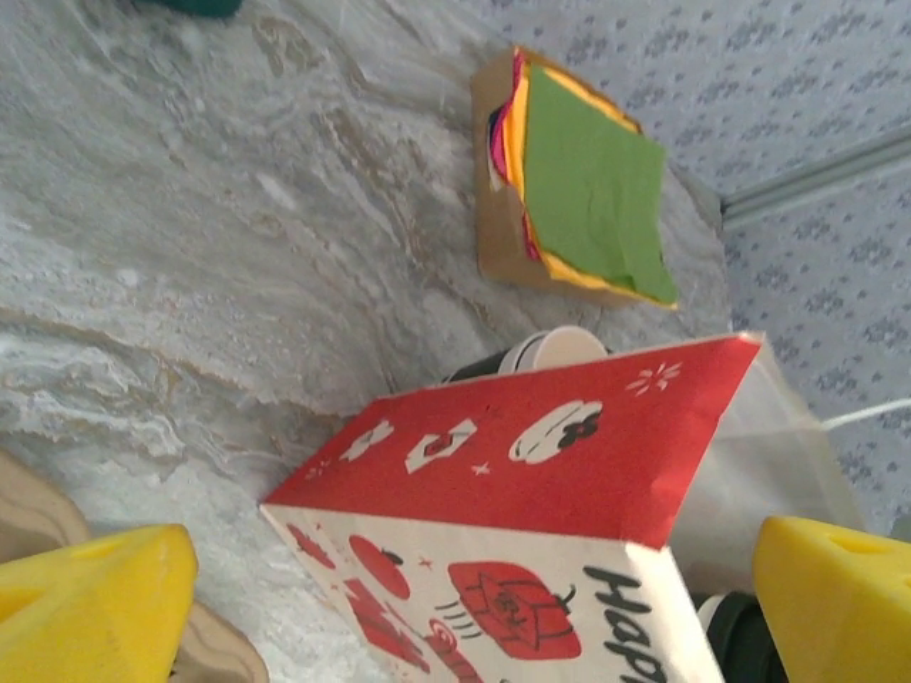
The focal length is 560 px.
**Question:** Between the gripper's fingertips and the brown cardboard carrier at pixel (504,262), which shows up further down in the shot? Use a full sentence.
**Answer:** In the shot, the gripper's fingertips appear further down.

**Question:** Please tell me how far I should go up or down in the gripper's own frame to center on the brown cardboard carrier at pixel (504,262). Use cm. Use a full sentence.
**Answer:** The up/down offset of the brown cardboard carrier at pixel (504,262) from the tool axis, in the gripper's own frame, is 7.2 cm down.

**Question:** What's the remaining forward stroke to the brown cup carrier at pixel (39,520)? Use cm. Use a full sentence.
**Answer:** The remaining forward travel before the fingers are even with the brown cup carrier at pixel (39,520) is 10.6 cm.

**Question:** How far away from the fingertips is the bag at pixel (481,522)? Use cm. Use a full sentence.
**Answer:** From the fingertips, the distance to the bag at pixel (481,522) comes to 10.2 cm.

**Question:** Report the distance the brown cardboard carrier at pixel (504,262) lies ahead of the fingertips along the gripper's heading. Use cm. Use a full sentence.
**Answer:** Moving straight along its axis, the tool tip reaches the level of the brown cardboard carrier at pixel (504,262) after 38.9 cm.

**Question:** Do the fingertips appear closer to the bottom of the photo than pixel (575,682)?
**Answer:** No.

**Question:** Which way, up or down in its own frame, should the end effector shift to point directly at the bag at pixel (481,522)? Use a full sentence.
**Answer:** For pointing at the bag at pixel (481,522), the required vertical shift in the gripper frame is down.

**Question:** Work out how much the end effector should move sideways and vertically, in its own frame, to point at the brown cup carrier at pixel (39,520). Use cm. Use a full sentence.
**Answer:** In the gripper's frame, pointing the fingers straight at the brown cup carrier at pixel (39,520) calls for a shift of 18.0 cm left and 9.5 cm down.

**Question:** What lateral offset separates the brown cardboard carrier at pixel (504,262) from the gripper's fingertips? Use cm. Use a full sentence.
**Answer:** In the left-right direction, the brown cardboard carrier at pixel (504,262) is displaced from the claw by 3.0 cm right.

